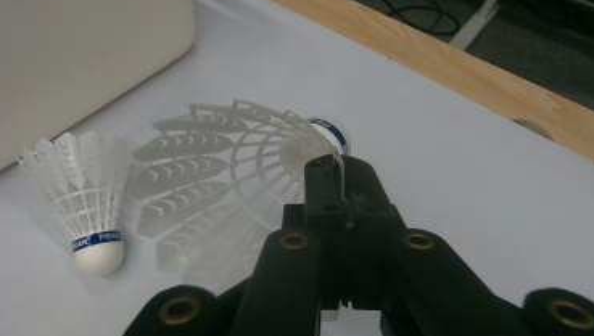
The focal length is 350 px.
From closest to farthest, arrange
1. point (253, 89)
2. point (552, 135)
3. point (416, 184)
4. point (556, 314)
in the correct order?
point (556, 314)
point (416, 184)
point (253, 89)
point (552, 135)

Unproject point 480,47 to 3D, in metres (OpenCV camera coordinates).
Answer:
(0.755, -0.497, 1.421)

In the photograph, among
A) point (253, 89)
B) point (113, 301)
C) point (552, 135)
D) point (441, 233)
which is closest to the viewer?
point (113, 301)

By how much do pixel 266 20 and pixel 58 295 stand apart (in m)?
0.30

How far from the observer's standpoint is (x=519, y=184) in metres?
0.28

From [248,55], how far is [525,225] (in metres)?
0.28

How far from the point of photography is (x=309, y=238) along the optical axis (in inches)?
2.90

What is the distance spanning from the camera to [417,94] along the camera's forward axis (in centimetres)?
32.7

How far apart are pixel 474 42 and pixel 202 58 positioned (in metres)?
1.44

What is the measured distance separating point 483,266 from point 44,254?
0.29m

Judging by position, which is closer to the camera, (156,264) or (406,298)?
(406,298)

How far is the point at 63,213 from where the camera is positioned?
0.20 metres

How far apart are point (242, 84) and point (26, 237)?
19.4 centimetres

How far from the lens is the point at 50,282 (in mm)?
211

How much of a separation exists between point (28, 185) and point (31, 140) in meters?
0.03

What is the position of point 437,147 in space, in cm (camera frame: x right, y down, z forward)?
(11.8, -1.8, 29.4)

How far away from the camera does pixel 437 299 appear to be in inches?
2.20

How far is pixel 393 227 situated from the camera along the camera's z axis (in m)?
0.08

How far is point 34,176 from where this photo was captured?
0.20 meters

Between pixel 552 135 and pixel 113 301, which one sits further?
pixel 552 135

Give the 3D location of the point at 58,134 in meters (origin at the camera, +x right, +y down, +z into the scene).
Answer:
(-0.176, -0.025, 0.259)

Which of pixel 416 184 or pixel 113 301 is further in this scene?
pixel 416 184

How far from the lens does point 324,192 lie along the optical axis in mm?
89
